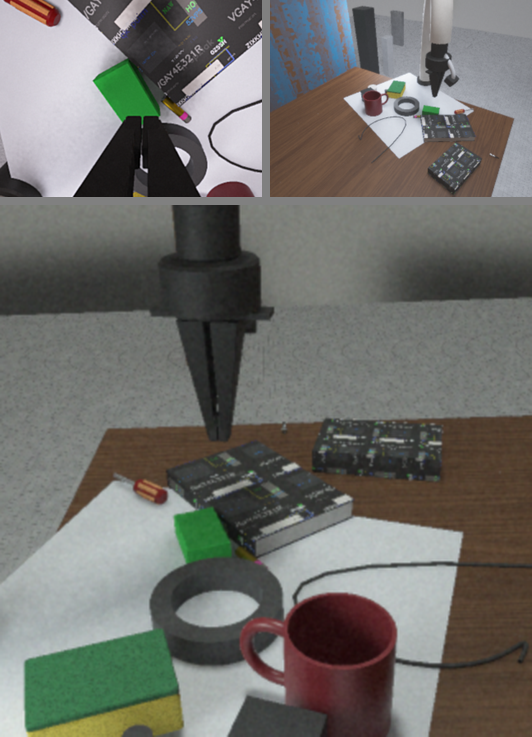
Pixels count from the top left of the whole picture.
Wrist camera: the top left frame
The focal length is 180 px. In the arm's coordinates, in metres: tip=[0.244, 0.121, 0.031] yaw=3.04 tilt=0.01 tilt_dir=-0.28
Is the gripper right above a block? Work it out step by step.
Block: pixel (126, 91)
Going straight down, the gripper lands at: (146, 70)
Error right in the image ≈ -0.020 m
Error up in the image ≈ -0.015 m
Image right, in the arm's axes = (cos(yaw), sin(yaw)) = (cos(3.04), sin(3.04)) = (-0.995, 0.101)
Image up, in the arm's axes = (-sin(yaw), cos(yaw)) = (-0.101, -0.995)
Move = error right × image right + error up × image up = -0.020 × (-0.995, 0.101) + (-0.015) × (-0.101, -0.995) = (0.021, 0.013) m
New position = tip + move = (0.244, 0.121) + (0.021, 0.013) = (0.265, 0.134) m
Distance to move = √(0.021² + 0.013²) = 0.025 m
Lined up (within 0.02 m)? 0.025 ≥ 0.02, so no
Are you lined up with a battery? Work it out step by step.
Battery: pixel (176, 109)
Going straight down, the gripper lands at: (146, 70)
Error right in the image ≈ 0.035 m
Error up in the image ≈ -0.043 m
Image right, in the arm's axes = (cos(yaw), sin(yaw)) = (cos(3.04), sin(3.04)) = (-0.995, 0.101)
Image up, in the arm's axes = (-sin(yaw), cos(yaw)) = (-0.101, -0.995)
Move = error right × image right + error up × image up = 0.035 × (-0.995, 0.101) + (-0.043) × (-0.101, -0.995) = (-0.030, 0.046) m
New position = tip + move = (0.244, 0.121) + (-0.030, 0.046) = (0.214, 0.167) m
Distance to move = √((-0.030)² + 0.046²) = 0.055 m
Lined up (within 0.02 m)? 0.055 ≥ 0.02, so no
